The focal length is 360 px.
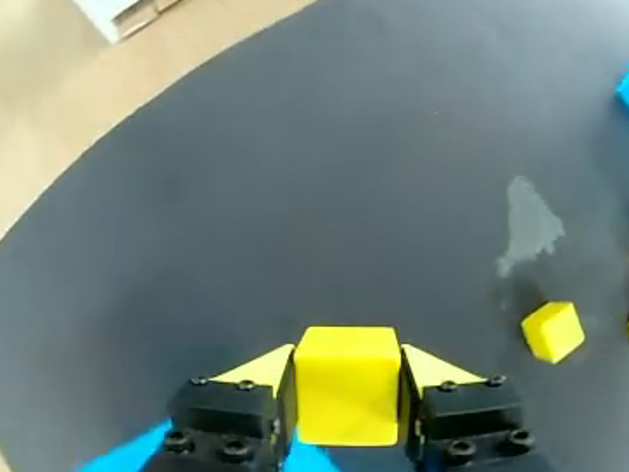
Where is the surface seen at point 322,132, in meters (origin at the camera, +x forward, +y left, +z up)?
(0.255, -0.005, 0.075)

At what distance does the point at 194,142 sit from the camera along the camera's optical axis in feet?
0.86

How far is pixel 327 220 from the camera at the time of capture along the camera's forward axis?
0.25m

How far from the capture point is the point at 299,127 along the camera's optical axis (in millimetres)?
257

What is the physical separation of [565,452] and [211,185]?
14.02 inches

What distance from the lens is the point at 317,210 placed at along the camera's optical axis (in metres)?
0.25

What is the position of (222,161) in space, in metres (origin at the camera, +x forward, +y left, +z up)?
(0.258, 0.068, 0.054)

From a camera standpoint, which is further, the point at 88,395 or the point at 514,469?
the point at 88,395

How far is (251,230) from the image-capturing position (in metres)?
0.25

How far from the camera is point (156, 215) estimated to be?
0.26m

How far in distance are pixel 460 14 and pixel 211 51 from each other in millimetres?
1051

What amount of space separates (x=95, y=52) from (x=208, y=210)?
54.72 inches

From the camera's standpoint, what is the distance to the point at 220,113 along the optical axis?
10.36 inches

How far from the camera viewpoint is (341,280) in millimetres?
241

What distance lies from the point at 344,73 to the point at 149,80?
111.0cm

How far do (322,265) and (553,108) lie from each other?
232 mm

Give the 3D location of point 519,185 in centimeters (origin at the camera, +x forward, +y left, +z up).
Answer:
(23.9, -15.2, 3.6)

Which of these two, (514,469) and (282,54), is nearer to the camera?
(514,469)

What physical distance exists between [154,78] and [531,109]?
3.958ft

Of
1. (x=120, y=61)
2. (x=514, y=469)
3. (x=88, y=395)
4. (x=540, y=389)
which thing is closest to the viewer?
(x=514, y=469)

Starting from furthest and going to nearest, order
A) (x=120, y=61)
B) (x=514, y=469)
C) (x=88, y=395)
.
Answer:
(x=120, y=61) → (x=88, y=395) → (x=514, y=469)

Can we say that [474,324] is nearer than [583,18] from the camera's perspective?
Yes

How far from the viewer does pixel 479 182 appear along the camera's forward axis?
0.793 feet
